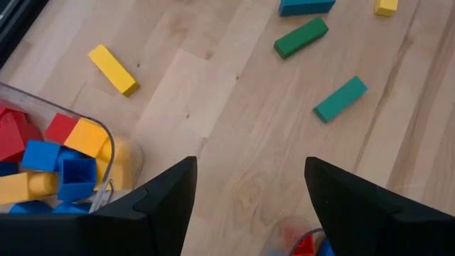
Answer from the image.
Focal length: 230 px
1. After a vertical flip (top swapped with bottom), which half of the image would the small blue brick near column 13, row 167 be in, left or right?
left
2. To tow the small blue block near column 78, row 173 toward the nearer side edge of the picture, do you pull it right?
no
